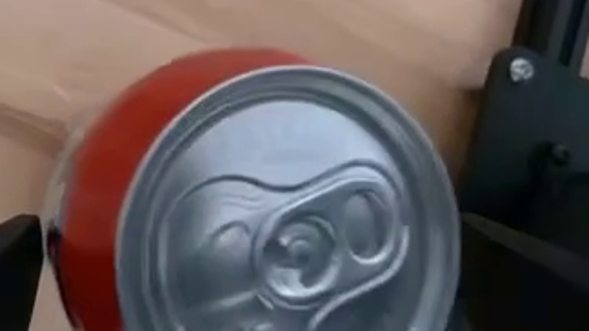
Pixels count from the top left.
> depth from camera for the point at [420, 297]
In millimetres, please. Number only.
98
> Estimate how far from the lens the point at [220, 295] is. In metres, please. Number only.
0.08
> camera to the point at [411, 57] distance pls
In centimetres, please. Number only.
24
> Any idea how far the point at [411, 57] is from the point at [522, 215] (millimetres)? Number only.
72
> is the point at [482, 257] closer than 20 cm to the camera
Yes.
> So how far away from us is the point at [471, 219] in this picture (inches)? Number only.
4
